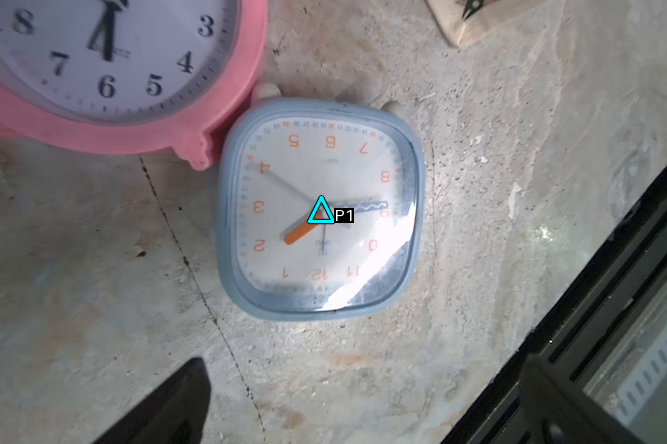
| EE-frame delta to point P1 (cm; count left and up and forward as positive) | (2.0, 1.2, 6.3) |
